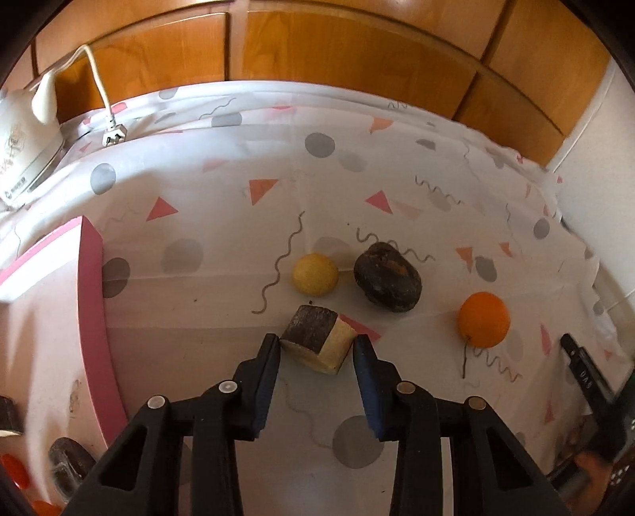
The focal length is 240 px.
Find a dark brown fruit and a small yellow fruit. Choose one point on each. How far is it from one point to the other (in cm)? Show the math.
Dark brown fruit: pixel (387, 278), depth ≈ 13.4 cm
Small yellow fruit: pixel (316, 273), depth ≈ 13.5 cm
Difference in the image plane ≈ 4.0 cm
Depth difference = 13.5 − 13.4 = 0.1 cm
Distance = √(difference in the image plane² + depth difference²) = √(4.0² + 0.1²) = 4.0 cm
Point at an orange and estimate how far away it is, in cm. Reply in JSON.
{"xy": [483, 320], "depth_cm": 13.0}
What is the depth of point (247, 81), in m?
0.242
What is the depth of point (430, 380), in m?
0.131
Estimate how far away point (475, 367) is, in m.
0.140
